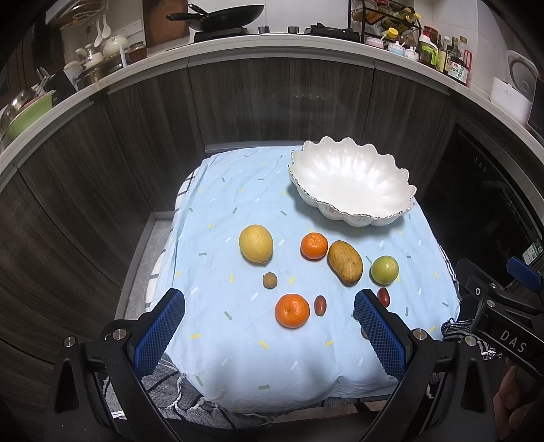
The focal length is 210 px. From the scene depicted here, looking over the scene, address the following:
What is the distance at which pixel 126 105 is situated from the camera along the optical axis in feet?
1.718

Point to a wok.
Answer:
[224,15]

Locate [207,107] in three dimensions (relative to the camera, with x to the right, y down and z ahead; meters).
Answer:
(-0.205, -0.408, 0.586)

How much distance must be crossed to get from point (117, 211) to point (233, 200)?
60.5 cm

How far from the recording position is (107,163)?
1.964 feet

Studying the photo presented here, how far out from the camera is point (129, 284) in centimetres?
76.5

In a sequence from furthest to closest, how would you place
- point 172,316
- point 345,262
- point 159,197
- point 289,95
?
1. point 159,197
2. point 289,95
3. point 345,262
4. point 172,316

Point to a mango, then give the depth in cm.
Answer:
(344, 261), 30.7 cm

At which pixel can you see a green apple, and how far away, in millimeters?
[384, 270], 287 millimeters

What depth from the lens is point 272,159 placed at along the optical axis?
53.2cm

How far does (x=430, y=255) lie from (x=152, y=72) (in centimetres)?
90.8

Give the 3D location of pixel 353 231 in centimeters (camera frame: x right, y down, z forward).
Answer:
(16.1, 0.1, 38.0)

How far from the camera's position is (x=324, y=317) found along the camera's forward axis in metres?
0.280

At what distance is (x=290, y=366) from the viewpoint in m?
0.235

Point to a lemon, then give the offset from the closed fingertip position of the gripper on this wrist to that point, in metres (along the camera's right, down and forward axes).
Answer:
(255, 243), offset (-0.020, -0.015, 0.184)

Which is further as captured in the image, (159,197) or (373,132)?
(159,197)

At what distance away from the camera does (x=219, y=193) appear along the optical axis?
450 mm

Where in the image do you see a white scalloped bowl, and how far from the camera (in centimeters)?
(352, 185), 45.8 centimeters

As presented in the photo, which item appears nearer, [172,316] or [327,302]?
[172,316]

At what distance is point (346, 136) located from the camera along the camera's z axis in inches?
26.21

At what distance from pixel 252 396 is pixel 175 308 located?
214 mm

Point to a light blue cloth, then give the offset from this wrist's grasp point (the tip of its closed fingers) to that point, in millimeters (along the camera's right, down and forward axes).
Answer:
(237,340), offset (-44, 118, 130)

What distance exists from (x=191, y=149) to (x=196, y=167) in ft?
0.281
